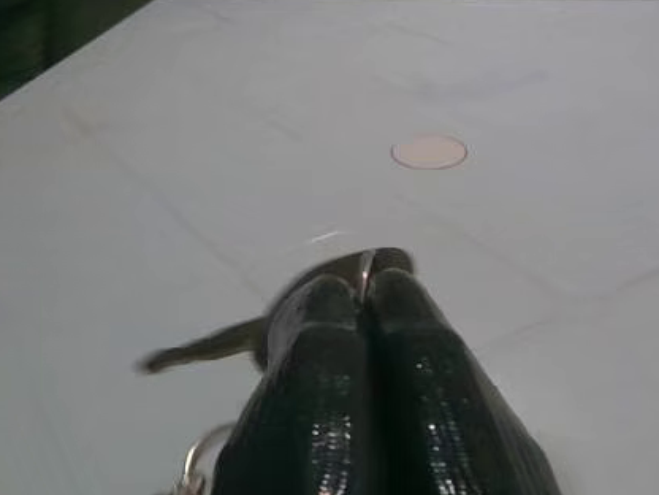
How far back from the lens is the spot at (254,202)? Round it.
It's roughly 39 cm from the lens.
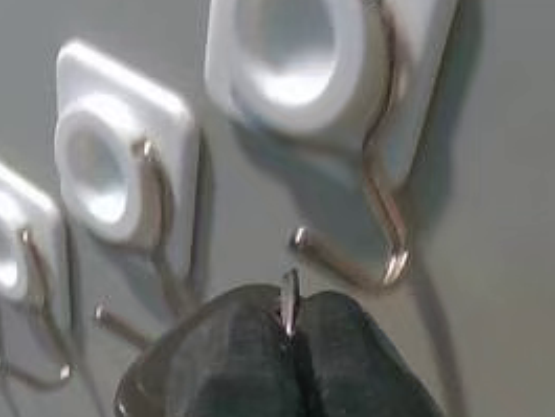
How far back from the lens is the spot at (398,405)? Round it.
It's roughly 7 cm from the lens.
